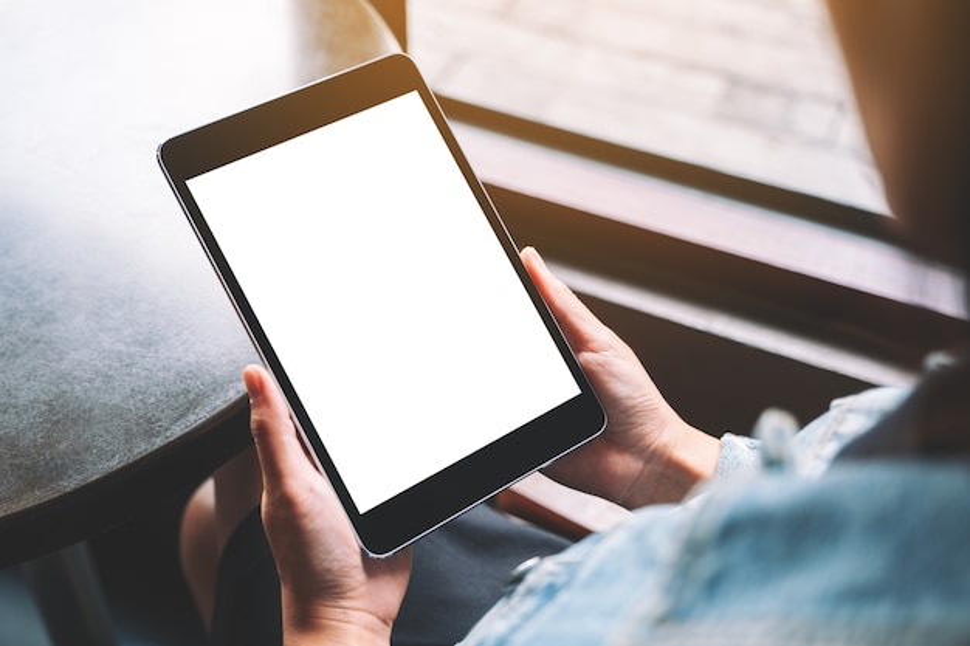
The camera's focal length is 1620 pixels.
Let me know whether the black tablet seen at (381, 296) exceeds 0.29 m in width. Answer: Nope
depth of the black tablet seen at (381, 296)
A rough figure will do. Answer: 71 cm
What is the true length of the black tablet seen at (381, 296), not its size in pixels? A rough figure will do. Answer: 20 cm
